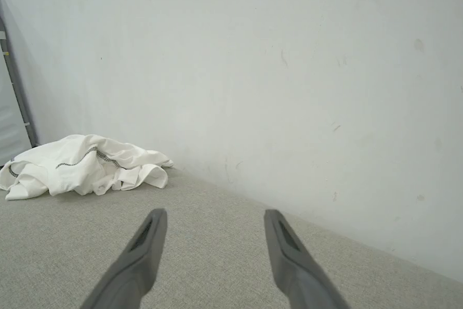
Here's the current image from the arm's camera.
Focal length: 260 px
What would a ruler say the garment is, lengthwise? Report lengths in centimetres. Digits only. 29.9
What's the camera depth reading for the garment? Report lengths in centimetres. Digits only. 40.4
